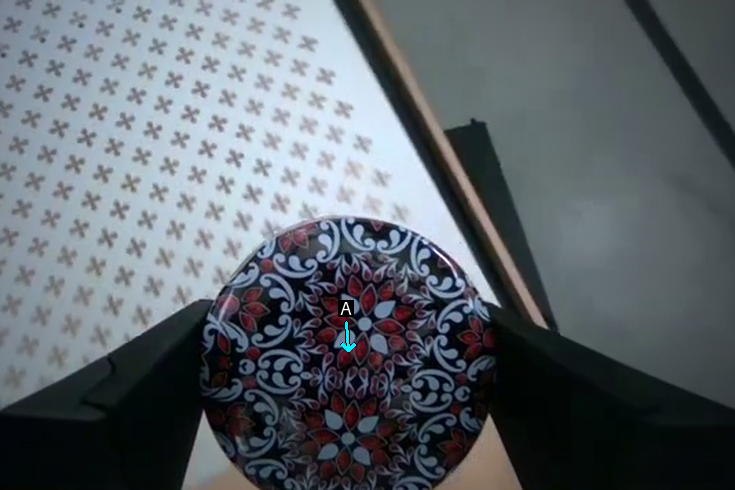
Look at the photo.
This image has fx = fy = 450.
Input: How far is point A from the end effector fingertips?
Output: 21 mm
